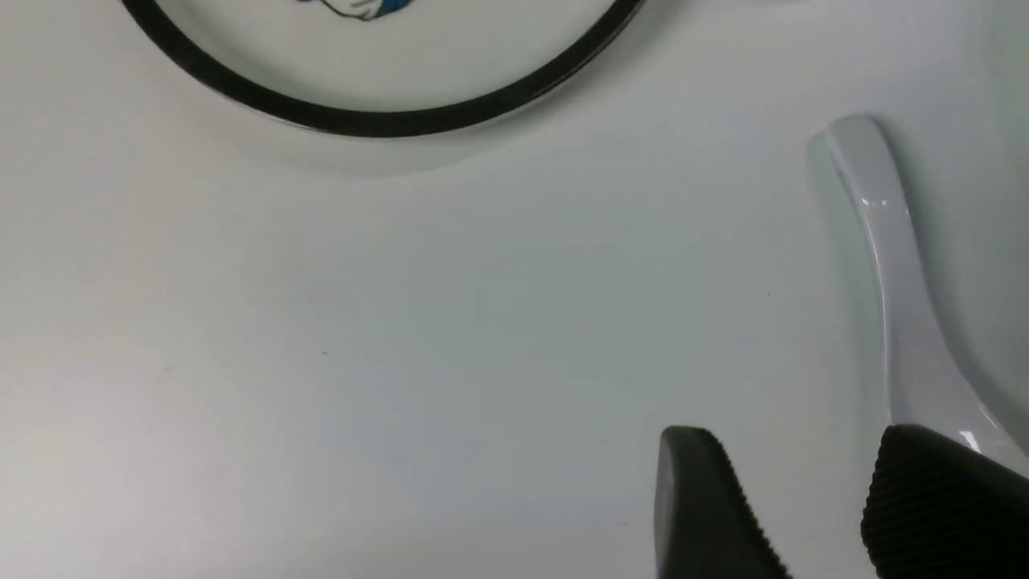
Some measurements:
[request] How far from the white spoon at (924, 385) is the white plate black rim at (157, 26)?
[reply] Approximately 25.8 cm.
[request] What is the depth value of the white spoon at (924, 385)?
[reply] Around 23.1 cm.
